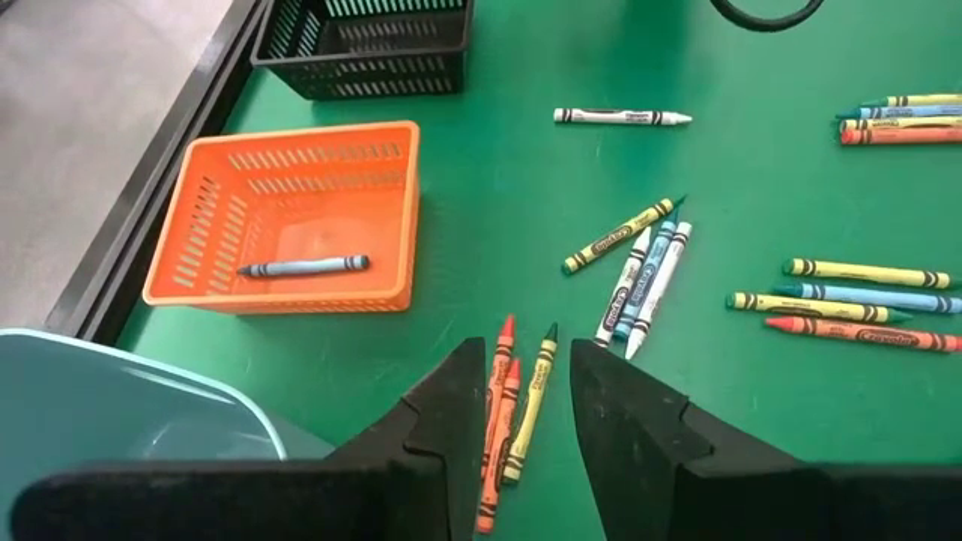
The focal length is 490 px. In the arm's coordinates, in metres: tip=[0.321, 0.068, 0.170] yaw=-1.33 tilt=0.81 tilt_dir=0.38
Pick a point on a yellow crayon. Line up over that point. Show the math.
Yellow crayon: at (531, 409)
Spot straight below the gripper: (551, 447)
Gap right in the image ≈ -0.010 m
Gap up in the image ≈ 0.020 m
Image right, in the arm's axes = (cos(yaw), sin(yaw)) = (cos(-1.33), sin(-1.33)) = (0.238, -0.971)
Image up, in the arm's axes = (-sin(yaw), cos(yaw)) = (0.971, 0.238)
Move = gap right * image right + gap up * image up = -0.010 * (0.238, -0.971) + 0.020 * (0.971, 0.238) = (0.017, 0.014) m
Target = tip + move = (0.321, 0.068) + (0.017, 0.014) = (0.338, 0.082) m
Length of the move = sqrt(0.017^2 + 0.014^2) = 0.022 m
Lined up before moving (within 0.02 m)? 0.022 >= 0.02, so no
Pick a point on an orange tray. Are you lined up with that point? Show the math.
Orange tray: at (227, 197)
Spot straight below the gripper: (551, 447)
Gap right in the image ≈ -0.209 m
Gap up in the image ≈ 0.161 m
Image right, in the arm's axes = (cos(yaw), sin(yaw)) = (cos(-1.33), sin(-1.33)) = (0.238, -0.971)
Image up, in the arm's axes = (-sin(yaw), cos(yaw)) = (0.971, 0.238)
Move = gap right * image right + gap up * image up = -0.209 * (0.238, -0.971) + 0.161 * (0.971, 0.238) = (0.107, 0.241) m
Target = tip + move = (0.321, 0.068) + (0.107, 0.241) = (0.428, 0.309) m
Length of the move = sqrt(0.107^2 + 0.241^2) = 0.264 m
Lined up (within 0.02 m)? 0.264 >= 0.02, so no
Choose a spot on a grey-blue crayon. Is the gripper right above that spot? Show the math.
Grey-blue crayon: at (304, 266)
Spot straight below the gripper: (551, 447)
Gap right in the image ≈ -0.153 m
Gap up in the image ≈ 0.114 m
Image right, in the arm's axes = (cos(yaw), sin(yaw)) = (cos(-1.33), sin(-1.33)) = (0.238, -0.971)
Image up, in the arm's axes = (-sin(yaw), cos(yaw)) = (0.971, 0.238)
Move = gap right * image right + gap up * image up = -0.153 * (0.238, -0.971) + 0.114 * (0.971, 0.238) = (0.074, 0.176) m
Target = tip + move = (0.321, 0.068) + (0.074, 0.176) = (0.395, 0.244) m
Length of the move = sqrt(0.074^2 + 0.176^2) = 0.191 m
Lined up (within 0.02 m)? 0.191 >= 0.02, so no
